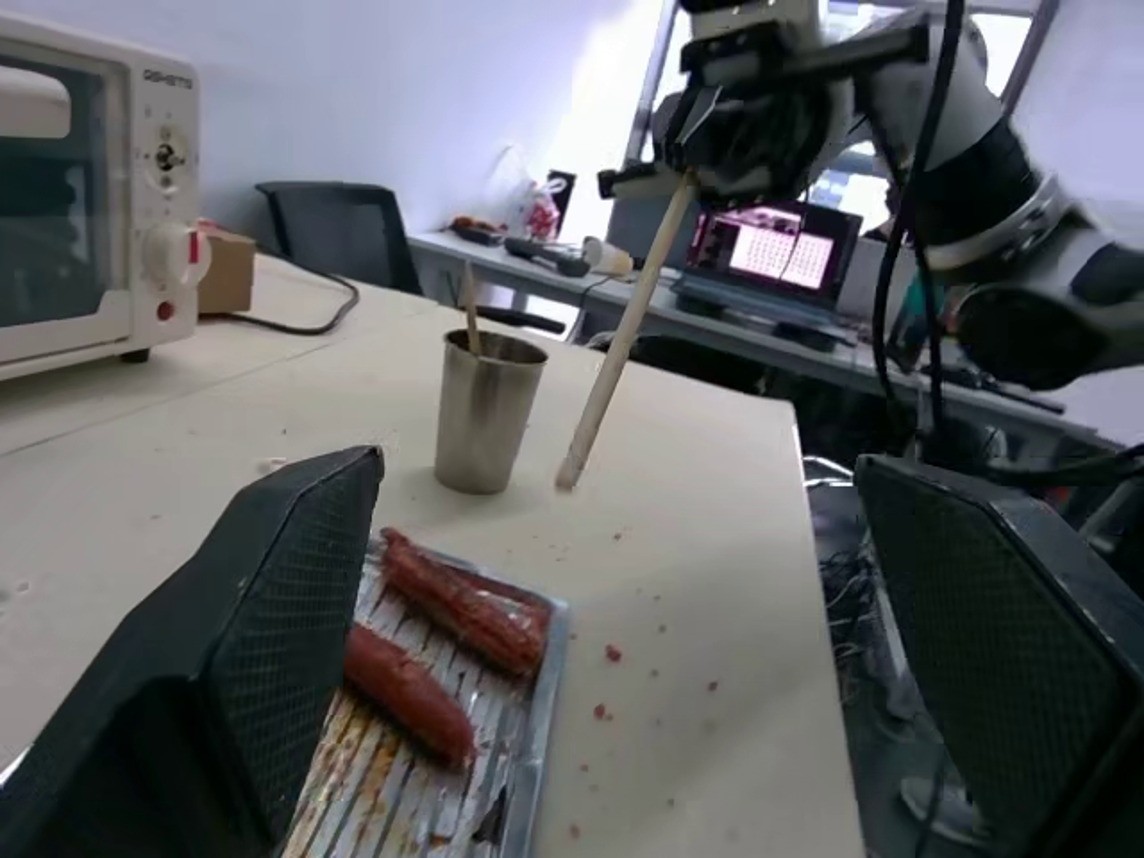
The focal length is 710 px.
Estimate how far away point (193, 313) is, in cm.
49.7
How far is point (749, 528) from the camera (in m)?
0.47
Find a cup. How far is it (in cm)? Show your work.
Position in the image: (487, 412)
Endpoints: (481, 492), (497, 334)
Apparent size = sqrt((497 - 481)^2 + (492 - 334)^2) = 159 px
True size: about 10.0 cm
Depth = focal length * true size / apparent size = 710 * 10.0 / 159 = 44.7 cm
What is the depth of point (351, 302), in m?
0.76
